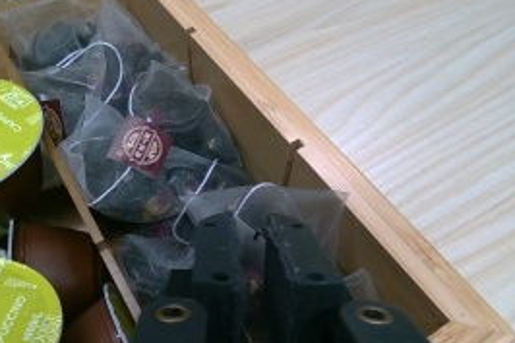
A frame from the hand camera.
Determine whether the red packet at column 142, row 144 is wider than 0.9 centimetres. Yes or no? Yes
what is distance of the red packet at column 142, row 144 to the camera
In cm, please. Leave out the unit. 15.8
